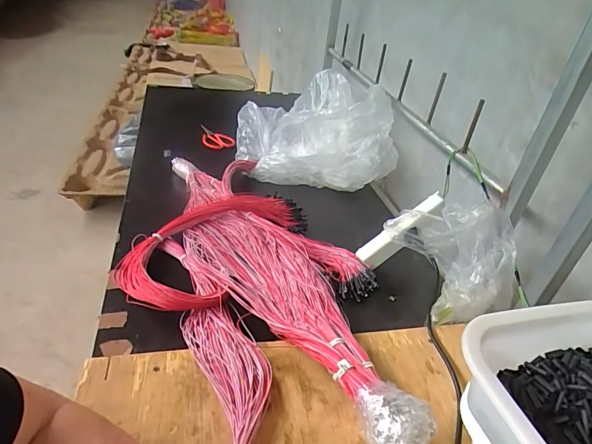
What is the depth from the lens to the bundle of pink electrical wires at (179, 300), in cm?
73.8
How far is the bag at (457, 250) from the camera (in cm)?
63.8
